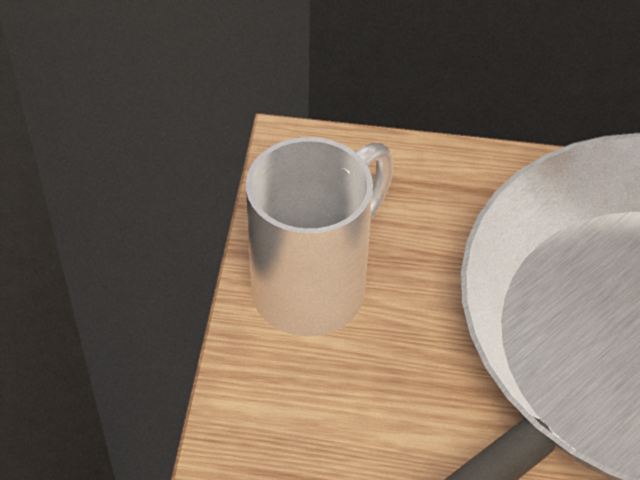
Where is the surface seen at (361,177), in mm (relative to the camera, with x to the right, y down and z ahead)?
(22, -33, 655)

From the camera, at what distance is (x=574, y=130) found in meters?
1.248

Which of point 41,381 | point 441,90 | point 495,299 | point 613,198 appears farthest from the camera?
point 441,90

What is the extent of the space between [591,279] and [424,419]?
0.451ft

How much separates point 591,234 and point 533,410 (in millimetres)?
131

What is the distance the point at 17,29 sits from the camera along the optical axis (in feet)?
7.196

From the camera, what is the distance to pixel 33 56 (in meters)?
2.151

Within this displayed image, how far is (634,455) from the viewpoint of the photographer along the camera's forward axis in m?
0.646

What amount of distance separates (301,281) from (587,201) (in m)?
0.197

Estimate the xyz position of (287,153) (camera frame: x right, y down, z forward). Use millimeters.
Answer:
(-18, -47, 664)

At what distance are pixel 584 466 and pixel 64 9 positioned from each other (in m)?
1.776

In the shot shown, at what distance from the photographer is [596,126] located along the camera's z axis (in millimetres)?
1239

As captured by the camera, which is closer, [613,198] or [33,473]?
[613,198]

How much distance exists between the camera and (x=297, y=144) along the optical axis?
661 millimetres

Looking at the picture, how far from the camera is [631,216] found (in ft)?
2.451

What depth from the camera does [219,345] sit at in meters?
0.690

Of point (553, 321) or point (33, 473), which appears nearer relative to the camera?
point (553, 321)

